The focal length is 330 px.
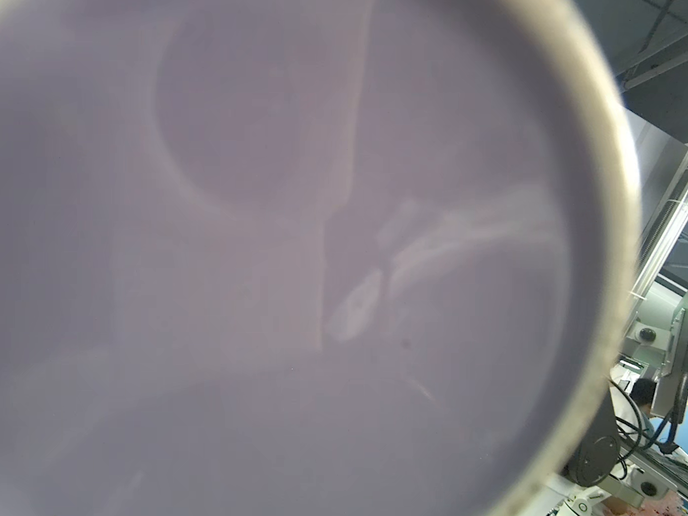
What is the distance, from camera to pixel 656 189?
734mm

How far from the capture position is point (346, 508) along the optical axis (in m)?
0.06

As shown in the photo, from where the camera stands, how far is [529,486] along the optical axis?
0.08 m

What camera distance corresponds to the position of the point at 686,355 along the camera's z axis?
23.41 inches

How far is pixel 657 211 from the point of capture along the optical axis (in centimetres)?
73.6

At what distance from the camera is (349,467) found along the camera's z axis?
2.40 inches

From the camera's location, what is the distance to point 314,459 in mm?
59

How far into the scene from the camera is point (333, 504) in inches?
2.33

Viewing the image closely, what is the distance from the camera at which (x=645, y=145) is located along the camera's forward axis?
28.49 inches
